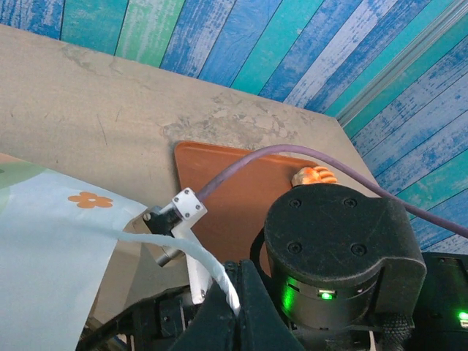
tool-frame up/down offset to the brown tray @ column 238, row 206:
18.9 cm down
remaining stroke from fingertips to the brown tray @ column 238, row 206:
33.1 cm
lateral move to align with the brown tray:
0.2 cm to the right
